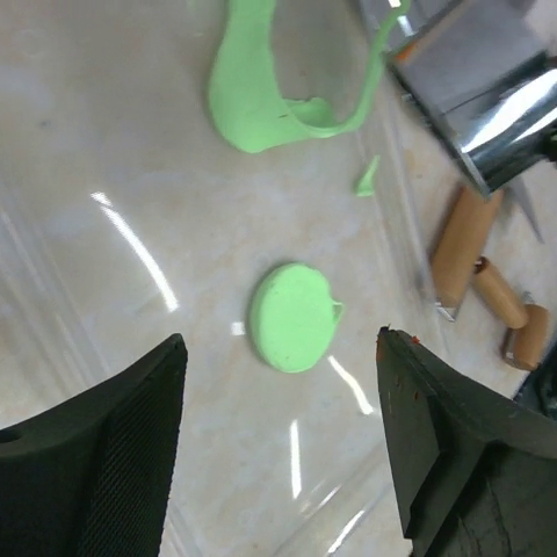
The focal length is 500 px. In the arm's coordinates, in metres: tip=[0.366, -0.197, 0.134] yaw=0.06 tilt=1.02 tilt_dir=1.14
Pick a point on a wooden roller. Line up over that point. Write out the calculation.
Wooden roller: at (474, 215)
Where the gripper would land: (138, 314)
Error right in the picture ≈ 0.261 m
Error up in the picture ≈ 0.064 m
Picture right, in the arm's axes = (cos(yaw), sin(yaw)) = (cos(0.06), sin(0.06)) = (0.998, 0.060)
Picture up, in the arm's axes = (-sin(yaw), cos(yaw)) = (-0.060, 0.998)
Move = error right × picture right + error up × picture up = 0.261 × (0.998, 0.060) + 0.064 × (-0.060, 0.998) = (0.257, 0.080) m
New position = tip + move = (0.366, -0.197) + (0.257, 0.080) = (0.623, -0.117) m
Distance to move = √(0.257² + 0.080²) = 0.269 m
Lined up to begin with (within 0.02 m)? 0.269 ≥ 0.02, so no
